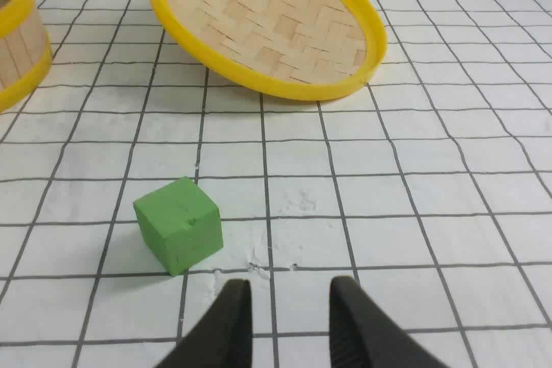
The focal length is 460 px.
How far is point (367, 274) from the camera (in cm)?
26.1
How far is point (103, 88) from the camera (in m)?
0.395
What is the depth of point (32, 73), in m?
0.388
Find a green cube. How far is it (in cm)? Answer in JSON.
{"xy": [178, 213], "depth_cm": 24.5}
